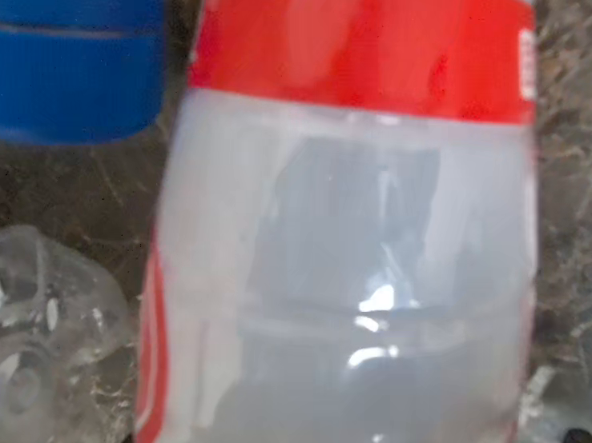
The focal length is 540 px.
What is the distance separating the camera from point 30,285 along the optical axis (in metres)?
0.103

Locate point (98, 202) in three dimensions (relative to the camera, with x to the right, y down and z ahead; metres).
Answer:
(-0.044, -0.005, 0.130)

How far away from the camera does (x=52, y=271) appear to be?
0.109 meters

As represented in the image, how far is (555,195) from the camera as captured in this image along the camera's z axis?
93mm

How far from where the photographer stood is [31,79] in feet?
0.244

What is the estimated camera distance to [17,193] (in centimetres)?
13.7

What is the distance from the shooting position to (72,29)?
0.073 meters

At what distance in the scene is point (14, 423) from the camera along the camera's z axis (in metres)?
0.101

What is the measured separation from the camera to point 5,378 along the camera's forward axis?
0.327 ft

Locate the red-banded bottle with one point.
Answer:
[357, 211]

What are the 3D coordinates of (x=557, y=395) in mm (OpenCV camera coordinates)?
(52, 32, 106)
